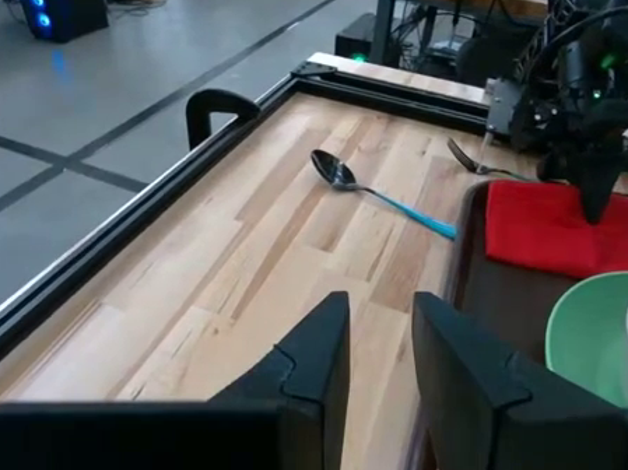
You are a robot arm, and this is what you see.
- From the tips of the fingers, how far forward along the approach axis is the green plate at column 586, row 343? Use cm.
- The green plate is 23.3 centimetres ahead.
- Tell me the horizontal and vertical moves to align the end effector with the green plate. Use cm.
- Translate 19.3 centimetres to the right and 15.9 centimetres down.
